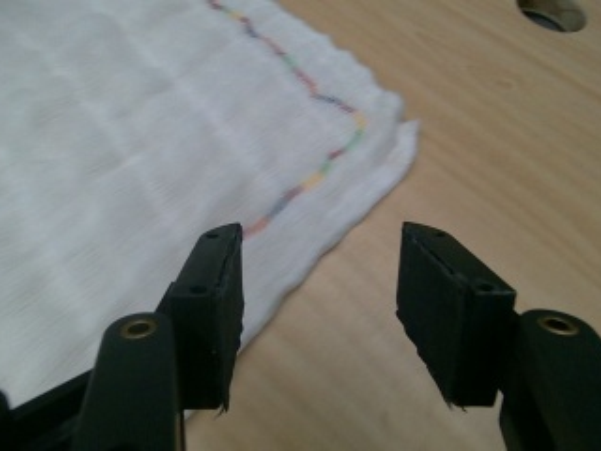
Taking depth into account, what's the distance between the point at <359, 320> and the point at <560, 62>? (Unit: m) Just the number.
0.221
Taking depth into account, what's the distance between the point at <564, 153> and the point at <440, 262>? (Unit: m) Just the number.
0.188
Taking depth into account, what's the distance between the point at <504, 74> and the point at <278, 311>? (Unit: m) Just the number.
0.202
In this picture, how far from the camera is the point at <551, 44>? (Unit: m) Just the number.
0.270
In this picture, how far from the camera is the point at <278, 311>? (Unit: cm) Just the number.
16.1
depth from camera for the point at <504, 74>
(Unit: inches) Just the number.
9.8
